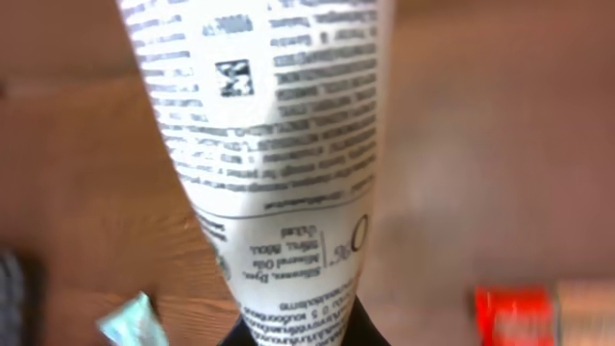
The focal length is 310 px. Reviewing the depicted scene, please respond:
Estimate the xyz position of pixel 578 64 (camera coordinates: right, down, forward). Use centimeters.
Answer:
(31.1, -12.1, 35.0)

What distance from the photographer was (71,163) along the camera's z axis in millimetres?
565

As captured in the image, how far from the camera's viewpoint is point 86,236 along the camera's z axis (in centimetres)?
52.5

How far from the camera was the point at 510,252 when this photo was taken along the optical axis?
340 mm

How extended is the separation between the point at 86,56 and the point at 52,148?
0.197 meters

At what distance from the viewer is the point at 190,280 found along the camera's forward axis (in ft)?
1.482

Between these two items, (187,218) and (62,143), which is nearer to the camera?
(187,218)

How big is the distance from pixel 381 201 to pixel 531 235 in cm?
16.5

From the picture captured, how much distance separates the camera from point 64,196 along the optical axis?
1.825 feet

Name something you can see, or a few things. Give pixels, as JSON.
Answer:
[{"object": "white tube", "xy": [280, 144]}]

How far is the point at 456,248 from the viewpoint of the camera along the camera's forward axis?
35.6 centimetres

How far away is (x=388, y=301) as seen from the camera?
368 mm

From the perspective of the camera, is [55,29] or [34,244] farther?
[34,244]

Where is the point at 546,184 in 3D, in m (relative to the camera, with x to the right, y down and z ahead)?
(0.266, 0.014, 0.340)

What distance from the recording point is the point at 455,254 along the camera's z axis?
35.5 cm

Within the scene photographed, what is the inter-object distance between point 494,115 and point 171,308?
506 mm

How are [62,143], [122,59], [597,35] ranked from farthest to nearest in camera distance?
[62,143] → [122,59] → [597,35]

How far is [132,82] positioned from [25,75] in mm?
238
